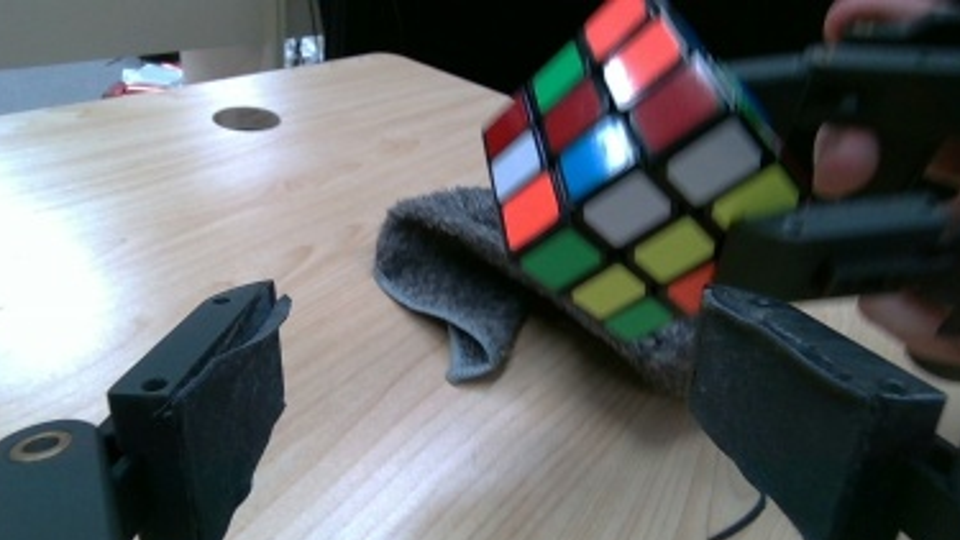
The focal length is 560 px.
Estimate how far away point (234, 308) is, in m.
0.079
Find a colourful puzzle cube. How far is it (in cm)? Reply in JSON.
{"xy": [636, 162], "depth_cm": 11.7}
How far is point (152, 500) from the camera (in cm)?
6.4
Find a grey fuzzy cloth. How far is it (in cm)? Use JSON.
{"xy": [446, 275], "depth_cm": 27.1}
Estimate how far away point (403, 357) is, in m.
0.237
